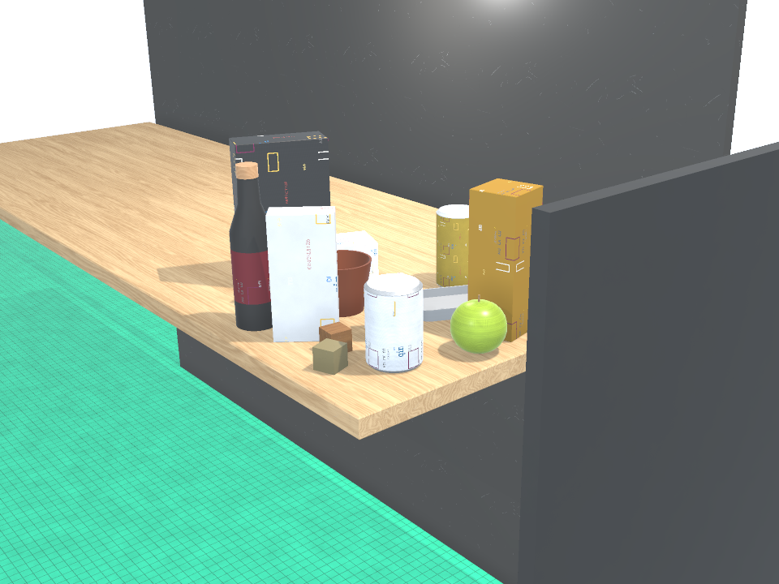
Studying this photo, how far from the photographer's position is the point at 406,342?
1.201 meters

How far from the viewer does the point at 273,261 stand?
1.271m

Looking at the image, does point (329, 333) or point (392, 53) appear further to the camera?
point (392, 53)

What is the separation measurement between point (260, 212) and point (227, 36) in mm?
1270

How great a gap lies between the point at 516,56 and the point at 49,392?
1.952 meters

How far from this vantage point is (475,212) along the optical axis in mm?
1274

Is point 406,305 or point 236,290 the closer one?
point 406,305

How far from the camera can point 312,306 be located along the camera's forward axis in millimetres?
1295

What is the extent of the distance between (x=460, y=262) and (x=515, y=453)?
63.1 centimetres

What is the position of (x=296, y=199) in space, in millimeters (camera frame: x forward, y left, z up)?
(1485, 143, 143)

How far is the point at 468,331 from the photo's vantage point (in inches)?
48.53

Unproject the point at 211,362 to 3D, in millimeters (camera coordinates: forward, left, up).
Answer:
(2962, 547, -216)

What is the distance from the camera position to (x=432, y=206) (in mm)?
1972

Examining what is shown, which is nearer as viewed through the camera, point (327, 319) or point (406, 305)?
point (406, 305)

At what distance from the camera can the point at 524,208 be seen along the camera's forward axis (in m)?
1.253

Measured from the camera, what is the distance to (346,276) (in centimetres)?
136.1

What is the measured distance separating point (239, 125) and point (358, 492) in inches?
38.93
